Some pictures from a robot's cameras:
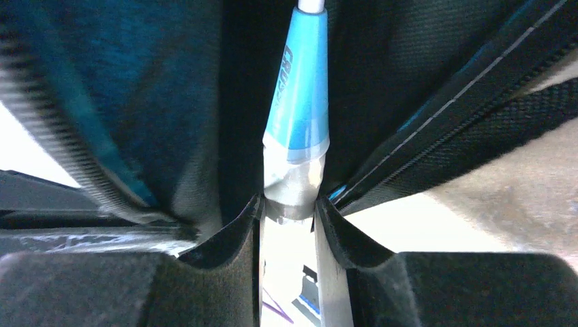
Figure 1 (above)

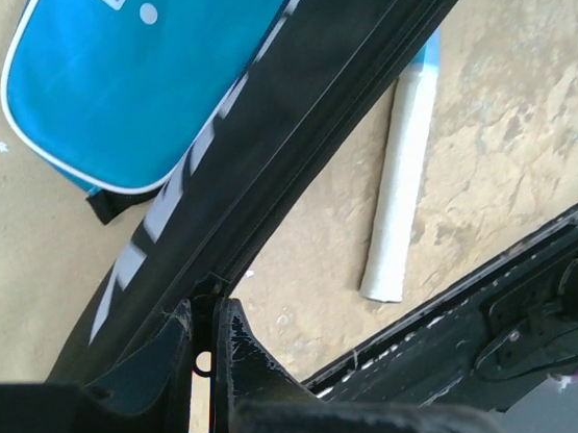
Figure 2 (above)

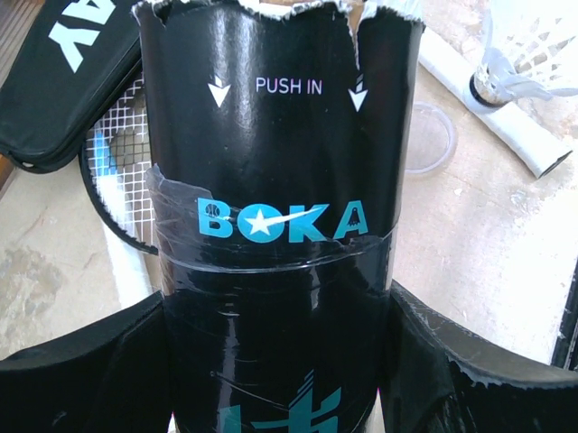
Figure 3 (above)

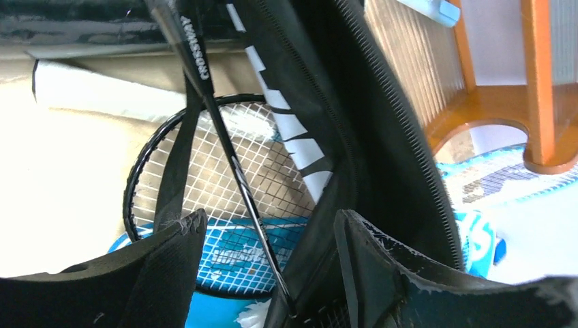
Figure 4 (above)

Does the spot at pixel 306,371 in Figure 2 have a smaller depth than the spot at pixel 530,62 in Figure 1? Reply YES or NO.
NO
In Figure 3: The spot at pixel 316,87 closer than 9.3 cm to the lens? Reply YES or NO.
YES
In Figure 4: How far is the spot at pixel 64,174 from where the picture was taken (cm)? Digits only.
21
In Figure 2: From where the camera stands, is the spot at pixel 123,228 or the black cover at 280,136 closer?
black cover at 280,136
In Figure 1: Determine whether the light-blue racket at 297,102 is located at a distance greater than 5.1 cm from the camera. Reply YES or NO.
YES
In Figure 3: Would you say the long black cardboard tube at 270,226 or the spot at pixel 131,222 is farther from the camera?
spot at pixel 131,222
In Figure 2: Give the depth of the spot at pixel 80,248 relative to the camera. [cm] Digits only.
25
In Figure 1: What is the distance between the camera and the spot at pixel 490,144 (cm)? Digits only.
10
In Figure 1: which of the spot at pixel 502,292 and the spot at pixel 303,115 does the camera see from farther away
spot at pixel 303,115
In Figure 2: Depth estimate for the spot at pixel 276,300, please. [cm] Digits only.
31
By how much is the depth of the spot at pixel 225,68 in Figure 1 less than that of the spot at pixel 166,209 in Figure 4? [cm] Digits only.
13
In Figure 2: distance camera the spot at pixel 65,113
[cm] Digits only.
22
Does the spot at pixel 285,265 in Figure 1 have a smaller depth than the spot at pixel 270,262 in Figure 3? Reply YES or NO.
NO
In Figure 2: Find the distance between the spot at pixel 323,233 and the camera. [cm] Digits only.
32
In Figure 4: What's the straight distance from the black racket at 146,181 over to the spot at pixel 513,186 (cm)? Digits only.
50
